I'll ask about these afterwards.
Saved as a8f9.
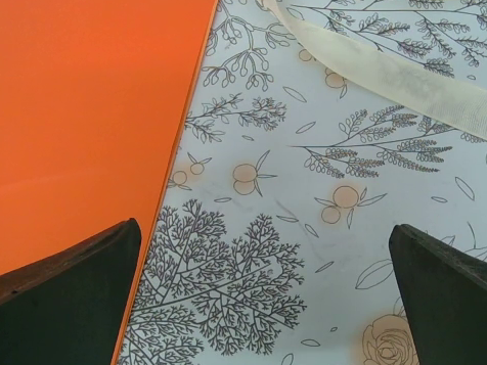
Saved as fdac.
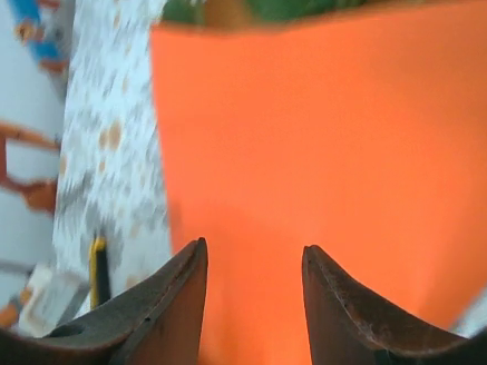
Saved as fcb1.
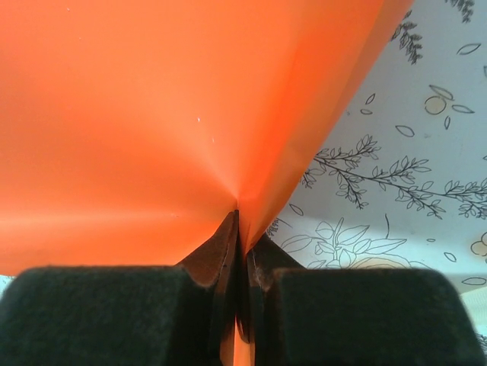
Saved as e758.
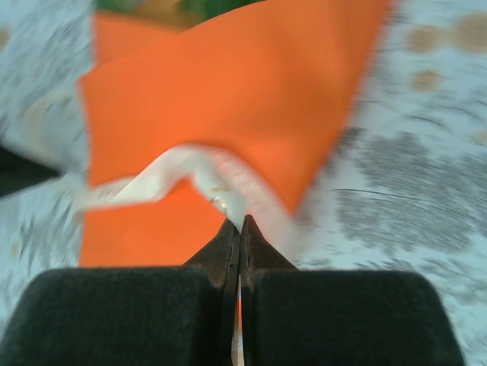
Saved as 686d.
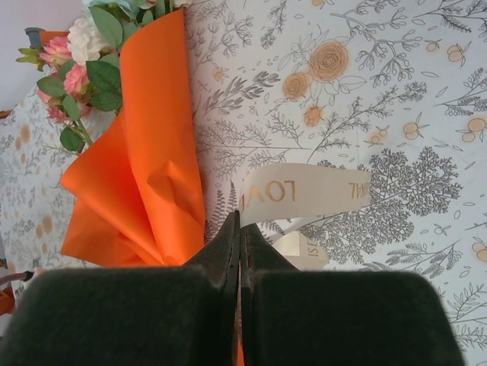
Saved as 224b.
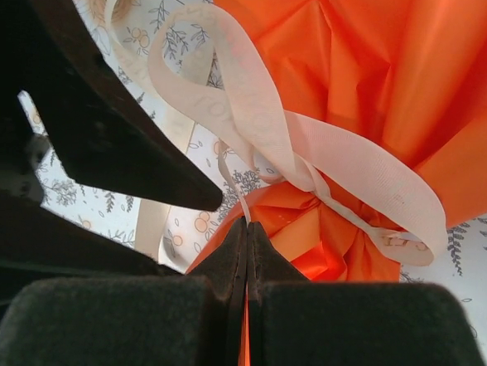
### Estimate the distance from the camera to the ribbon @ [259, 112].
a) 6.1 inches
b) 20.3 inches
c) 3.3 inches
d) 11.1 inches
a) 6.1 inches

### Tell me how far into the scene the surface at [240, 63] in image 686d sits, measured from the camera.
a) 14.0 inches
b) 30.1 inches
a) 14.0 inches

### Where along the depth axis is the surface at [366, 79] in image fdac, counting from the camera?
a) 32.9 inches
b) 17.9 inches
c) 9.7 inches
c) 9.7 inches

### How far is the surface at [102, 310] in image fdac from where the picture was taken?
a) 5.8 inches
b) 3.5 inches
b) 3.5 inches

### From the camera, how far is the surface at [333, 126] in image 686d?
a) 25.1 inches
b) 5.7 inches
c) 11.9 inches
c) 11.9 inches

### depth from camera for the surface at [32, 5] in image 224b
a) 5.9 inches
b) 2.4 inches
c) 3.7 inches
c) 3.7 inches

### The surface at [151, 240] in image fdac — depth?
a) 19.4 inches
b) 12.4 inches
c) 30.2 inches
a) 19.4 inches

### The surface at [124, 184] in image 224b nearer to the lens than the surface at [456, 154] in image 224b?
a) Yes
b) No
b) No

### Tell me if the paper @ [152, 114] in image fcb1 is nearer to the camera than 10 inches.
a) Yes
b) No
a) Yes

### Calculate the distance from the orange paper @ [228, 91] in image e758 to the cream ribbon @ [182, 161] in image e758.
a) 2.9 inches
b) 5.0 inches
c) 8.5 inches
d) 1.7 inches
a) 2.9 inches

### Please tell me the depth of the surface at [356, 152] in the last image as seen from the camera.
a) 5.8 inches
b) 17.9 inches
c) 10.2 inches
a) 5.8 inches

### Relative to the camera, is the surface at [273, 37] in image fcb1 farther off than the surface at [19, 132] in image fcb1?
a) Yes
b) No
b) No

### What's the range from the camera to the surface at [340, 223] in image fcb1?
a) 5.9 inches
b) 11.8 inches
a) 5.9 inches

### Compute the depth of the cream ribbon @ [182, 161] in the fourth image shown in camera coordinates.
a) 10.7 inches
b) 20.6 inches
a) 10.7 inches

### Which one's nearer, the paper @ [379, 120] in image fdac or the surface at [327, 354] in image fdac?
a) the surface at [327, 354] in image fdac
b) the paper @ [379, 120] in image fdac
a) the surface at [327, 354] in image fdac

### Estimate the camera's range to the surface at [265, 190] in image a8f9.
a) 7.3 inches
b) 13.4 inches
a) 7.3 inches

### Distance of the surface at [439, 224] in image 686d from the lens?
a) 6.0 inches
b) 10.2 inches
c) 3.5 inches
b) 10.2 inches

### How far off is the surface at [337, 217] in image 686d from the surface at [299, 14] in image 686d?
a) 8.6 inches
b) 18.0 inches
a) 8.6 inches

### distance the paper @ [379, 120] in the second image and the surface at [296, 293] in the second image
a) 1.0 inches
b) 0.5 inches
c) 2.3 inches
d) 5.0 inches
d) 5.0 inches

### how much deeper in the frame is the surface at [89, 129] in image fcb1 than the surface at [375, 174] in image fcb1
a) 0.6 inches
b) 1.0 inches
b) 1.0 inches

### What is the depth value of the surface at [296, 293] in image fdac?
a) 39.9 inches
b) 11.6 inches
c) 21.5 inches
b) 11.6 inches

